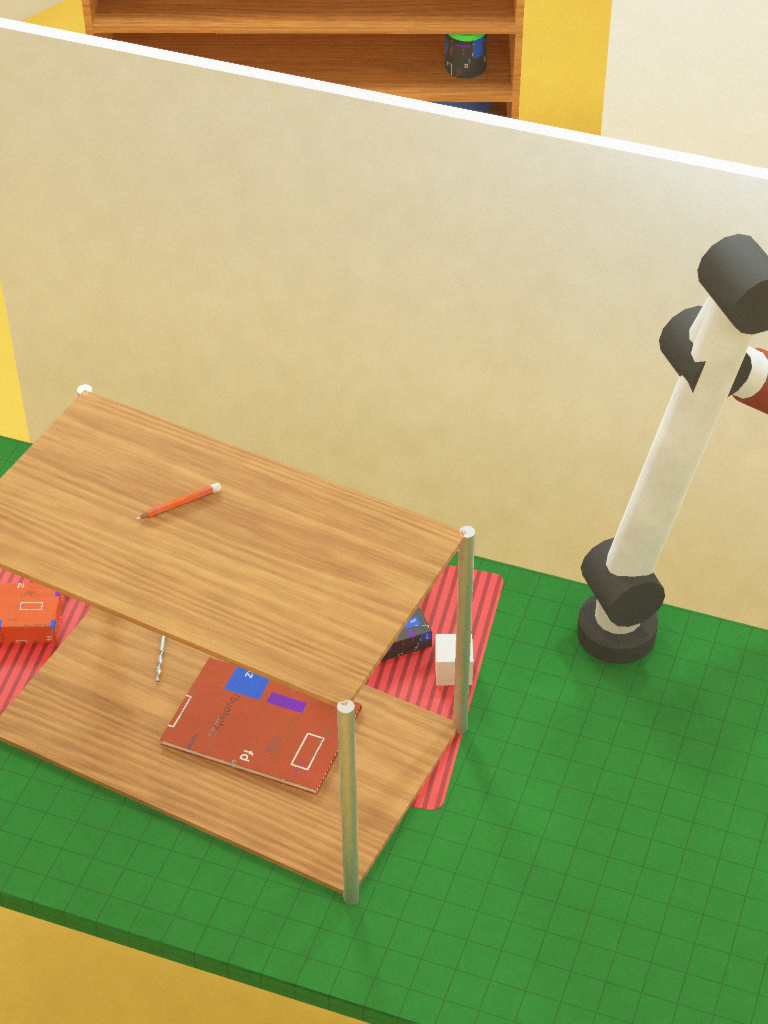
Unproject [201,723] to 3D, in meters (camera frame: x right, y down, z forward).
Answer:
(-0.206, 0.238, 2.244)

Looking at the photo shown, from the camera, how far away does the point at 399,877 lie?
2118mm

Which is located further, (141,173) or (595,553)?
(141,173)

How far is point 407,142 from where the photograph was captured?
2456 mm

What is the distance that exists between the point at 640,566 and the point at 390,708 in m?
0.33

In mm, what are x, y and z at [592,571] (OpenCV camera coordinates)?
(238, 68, 2278)

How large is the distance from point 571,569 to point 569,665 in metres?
0.57

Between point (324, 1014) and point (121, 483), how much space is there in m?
1.14

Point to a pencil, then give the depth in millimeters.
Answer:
[181,501], 2054 millimeters

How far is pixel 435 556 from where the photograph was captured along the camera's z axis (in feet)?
6.58

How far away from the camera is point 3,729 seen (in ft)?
7.38

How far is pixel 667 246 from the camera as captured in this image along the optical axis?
2429mm

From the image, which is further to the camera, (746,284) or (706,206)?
(706,206)

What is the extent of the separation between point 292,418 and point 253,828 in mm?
856

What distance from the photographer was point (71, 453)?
83.29 inches

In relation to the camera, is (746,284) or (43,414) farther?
(43,414)

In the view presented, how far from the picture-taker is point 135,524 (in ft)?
6.70

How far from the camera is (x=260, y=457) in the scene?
2110 millimetres
